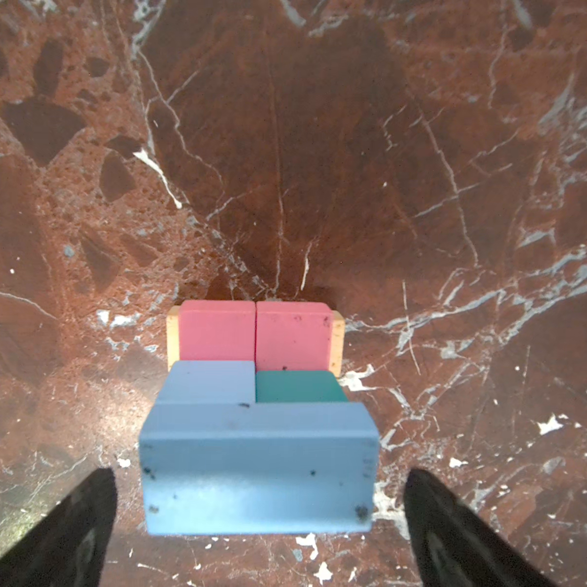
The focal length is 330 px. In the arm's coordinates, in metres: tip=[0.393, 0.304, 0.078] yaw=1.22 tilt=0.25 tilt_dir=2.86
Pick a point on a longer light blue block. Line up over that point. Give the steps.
Longer light blue block: at (256, 467)
Spot straight below the gripper: (252, 485)
Offset right in the image ~ 0.001 m
Offset up in the image ~ 0.011 m
Image right, in the arm's axes = (cos(yaw), sin(yaw)) = (cos(1.22), sin(1.22)) = (0.344, 0.939)
Image up, in the arm's axes = (-sin(yaw), cos(yaw)) = (-0.939, 0.344)
Move = offset right * image right + offset up * image up = 0.001 * (0.344, 0.939) + 0.011 * (-0.939, 0.344) = (-0.010, 0.005) m
Target = tip + move = (0.393, 0.304) + (-0.010, 0.005) = (0.383, 0.309) m
Distance to move = sqrt((-0.010)**2 + 0.005**2) = 0.011 m
Lined up to begin with (within 0.02 m)? 0.011 < 0.02, so yes
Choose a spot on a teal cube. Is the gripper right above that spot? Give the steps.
Teal cube: at (299, 388)
Spot straight below the gripper: (252, 485)
Offset right in the image ~ 0.016 m
Offset up in the image ~ 0.018 m
Image right, in the arm's axes = (cos(yaw), sin(yaw)) = (cos(1.22), sin(1.22)) = (0.344, 0.939)
Image up, in the arm's axes = (-sin(yaw), cos(yaw)) = (-0.939, 0.344)
Move = offset right * image right + offset up * image up = 0.016 * (0.344, 0.939) + 0.018 * (-0.939, 0.344) = (-0.011, 0.021) m
Target = tip + move = (0.393, 0.304) + (-0.011, 0.021) = (0.382, 0.325) m
Distance to move = sqrt((-0.011)**2 + 0.021**2) = 0.024 m
Lined up (within 0.02 m)? 0.024 >= 0.02, so no
